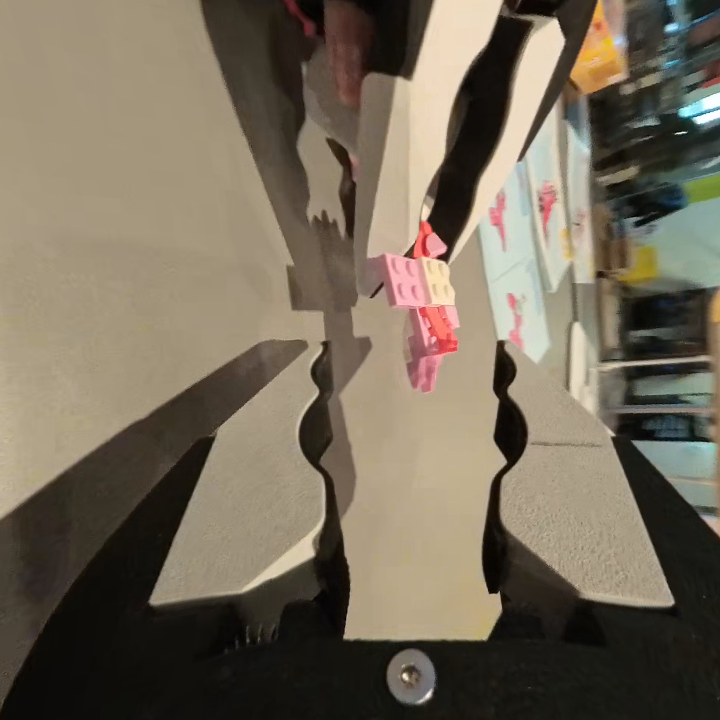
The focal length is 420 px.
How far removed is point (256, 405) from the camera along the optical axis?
0.350ft

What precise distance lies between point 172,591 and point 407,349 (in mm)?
99

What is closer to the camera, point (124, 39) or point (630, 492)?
point (630, 492)

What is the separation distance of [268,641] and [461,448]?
0.207 m

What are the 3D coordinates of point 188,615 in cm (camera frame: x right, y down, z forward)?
(-2.4, 3.7, 6.2)

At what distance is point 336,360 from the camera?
0.179 meters

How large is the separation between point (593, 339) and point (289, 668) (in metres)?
0.692

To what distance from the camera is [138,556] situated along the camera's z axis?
7.2cm

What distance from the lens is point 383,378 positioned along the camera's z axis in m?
0.202

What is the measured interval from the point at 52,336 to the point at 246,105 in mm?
98

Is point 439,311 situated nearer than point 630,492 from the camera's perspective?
No

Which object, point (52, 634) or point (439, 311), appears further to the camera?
point (439, 311)

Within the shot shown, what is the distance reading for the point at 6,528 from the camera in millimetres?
99

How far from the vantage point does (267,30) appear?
164mm

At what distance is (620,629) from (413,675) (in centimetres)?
2.9

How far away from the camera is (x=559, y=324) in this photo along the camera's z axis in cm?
45.7

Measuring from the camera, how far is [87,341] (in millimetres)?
113

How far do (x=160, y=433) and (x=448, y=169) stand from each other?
12.4cm

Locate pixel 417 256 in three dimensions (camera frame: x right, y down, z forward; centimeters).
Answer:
(2.0, -3.5, 14.3)

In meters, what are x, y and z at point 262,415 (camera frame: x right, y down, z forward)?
(-0.022, 0.013, 0.103)

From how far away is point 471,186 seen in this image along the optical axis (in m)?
0.143
